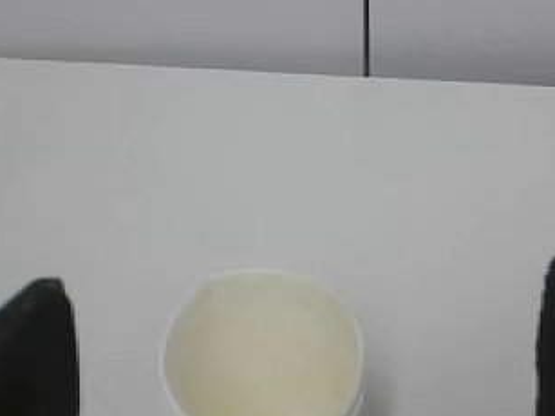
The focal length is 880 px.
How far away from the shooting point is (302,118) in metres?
0.54

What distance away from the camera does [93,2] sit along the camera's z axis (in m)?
0.59

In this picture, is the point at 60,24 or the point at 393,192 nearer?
the point at 393,192

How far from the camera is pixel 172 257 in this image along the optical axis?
17.98 inches

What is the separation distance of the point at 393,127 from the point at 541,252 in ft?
0.42

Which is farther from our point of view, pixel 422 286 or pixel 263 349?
pixel 422 286

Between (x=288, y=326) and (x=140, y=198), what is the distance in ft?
0.64

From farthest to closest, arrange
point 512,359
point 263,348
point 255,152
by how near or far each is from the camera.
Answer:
point 255,152 → point 512,359 → point 263,348

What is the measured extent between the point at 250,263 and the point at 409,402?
11.3 centimetres

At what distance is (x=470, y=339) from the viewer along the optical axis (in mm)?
401

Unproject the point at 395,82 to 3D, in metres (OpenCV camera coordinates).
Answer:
(0.075, -0.081, 0.562)

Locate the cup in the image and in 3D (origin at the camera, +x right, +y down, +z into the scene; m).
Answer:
(266, 415), at (-0.004, 0.083, 0.367)

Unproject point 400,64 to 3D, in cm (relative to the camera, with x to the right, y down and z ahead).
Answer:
(8.1, -9.5, 57.7)

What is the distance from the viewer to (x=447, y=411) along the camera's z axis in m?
0.37

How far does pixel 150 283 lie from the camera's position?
44.3 centimetres

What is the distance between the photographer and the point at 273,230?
0.47 m

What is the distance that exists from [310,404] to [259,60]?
299 millimetres

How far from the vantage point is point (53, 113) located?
563 millimetres
